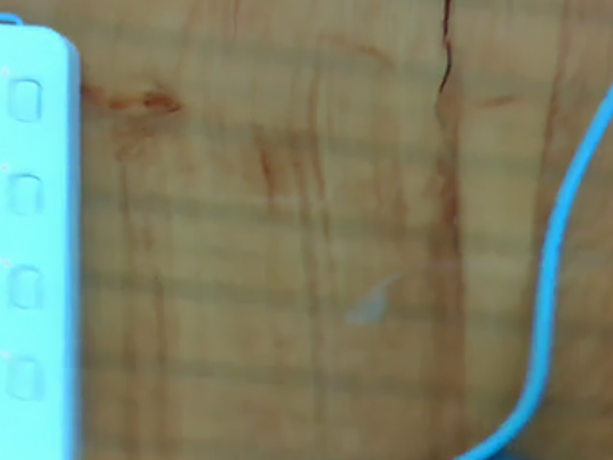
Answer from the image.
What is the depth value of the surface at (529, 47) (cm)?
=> 41.0
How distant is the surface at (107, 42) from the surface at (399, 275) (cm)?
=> 18.3
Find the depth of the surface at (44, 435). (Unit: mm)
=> 374
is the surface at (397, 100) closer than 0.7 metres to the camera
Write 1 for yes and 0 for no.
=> 1
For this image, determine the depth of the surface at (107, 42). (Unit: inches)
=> 15.7
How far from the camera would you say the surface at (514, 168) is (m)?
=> 0.412
